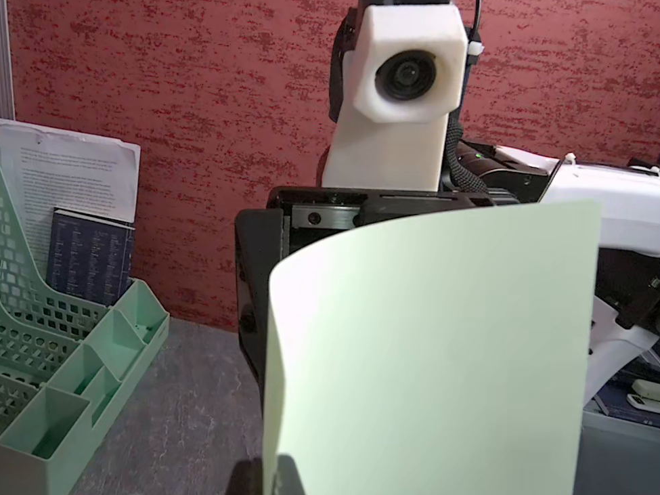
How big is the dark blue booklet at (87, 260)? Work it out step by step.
Real size ≈ 12.8 cm
Endpoints: (79, 297), (98, 216)
Size in the image = √((98 − 79)² + (297 − 216)²) = 83 px
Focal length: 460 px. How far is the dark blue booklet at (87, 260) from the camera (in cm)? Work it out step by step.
Distance = focal length × real size / size in the image = 460 × 12.8 / 83 = 70.9 cm
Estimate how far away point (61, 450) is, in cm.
49.7
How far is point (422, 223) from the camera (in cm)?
10.8
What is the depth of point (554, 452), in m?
0.124
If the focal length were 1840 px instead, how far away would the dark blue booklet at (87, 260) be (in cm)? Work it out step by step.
Distance = focal length × real size / size in the image = 1840 × 12.8 / 83 = 283.8 cm
